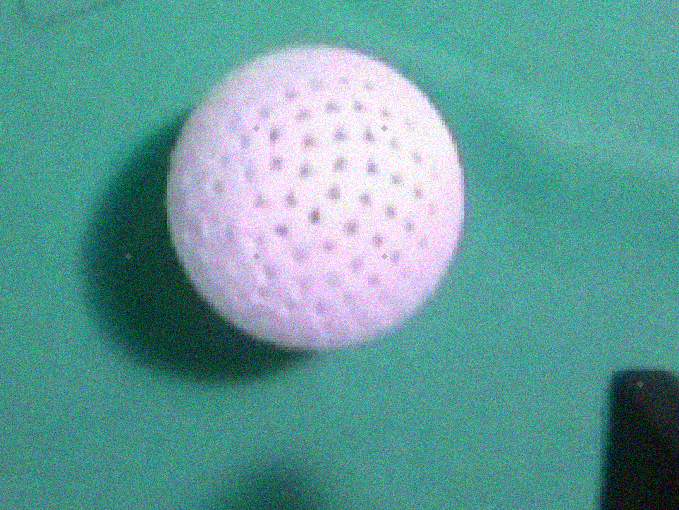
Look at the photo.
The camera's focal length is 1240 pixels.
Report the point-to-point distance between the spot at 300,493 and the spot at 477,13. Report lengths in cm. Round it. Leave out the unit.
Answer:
8
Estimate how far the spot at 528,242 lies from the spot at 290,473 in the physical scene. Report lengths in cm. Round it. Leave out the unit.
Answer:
5
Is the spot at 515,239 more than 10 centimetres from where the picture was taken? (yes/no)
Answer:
yes
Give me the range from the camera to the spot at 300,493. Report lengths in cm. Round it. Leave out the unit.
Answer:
20
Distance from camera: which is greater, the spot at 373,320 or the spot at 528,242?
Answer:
spot at 528,242
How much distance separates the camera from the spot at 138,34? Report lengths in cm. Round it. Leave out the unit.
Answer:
19
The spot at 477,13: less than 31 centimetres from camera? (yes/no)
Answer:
yes
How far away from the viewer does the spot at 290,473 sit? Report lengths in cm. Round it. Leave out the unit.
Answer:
20
